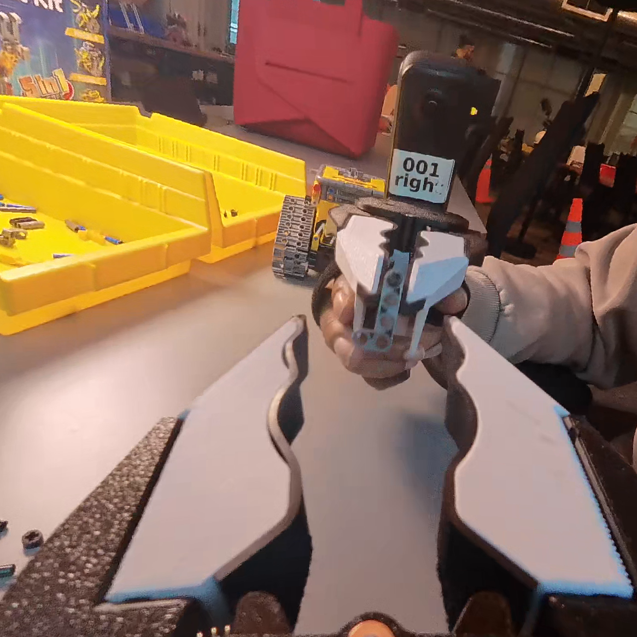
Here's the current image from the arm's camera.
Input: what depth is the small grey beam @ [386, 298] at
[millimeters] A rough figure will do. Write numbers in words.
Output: One hundred sixty-eight millimetres.
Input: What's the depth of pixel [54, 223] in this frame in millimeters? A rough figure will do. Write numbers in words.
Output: Five hundred forty-five millimetres.
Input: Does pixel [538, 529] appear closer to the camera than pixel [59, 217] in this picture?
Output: Yes.
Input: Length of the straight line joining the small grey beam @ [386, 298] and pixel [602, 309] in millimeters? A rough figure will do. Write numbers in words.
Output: Two hundred ninety-three millimetres.
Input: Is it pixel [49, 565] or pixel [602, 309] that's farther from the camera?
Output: Pixel [602, 309].
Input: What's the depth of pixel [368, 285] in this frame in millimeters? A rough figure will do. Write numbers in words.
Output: One hundred seventy-three millimetres.
